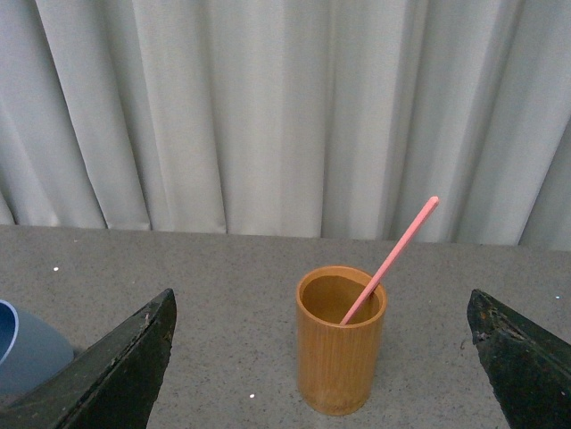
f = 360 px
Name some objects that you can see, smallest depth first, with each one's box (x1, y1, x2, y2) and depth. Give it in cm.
1. pink straw: [340, 196, 439, 325]; 29.3 cm
2. orange cup: [296, 265, 387, 416]; 31.5 cm
3. gray curtain: [0, 0, 571, 249]; 56.6 cm

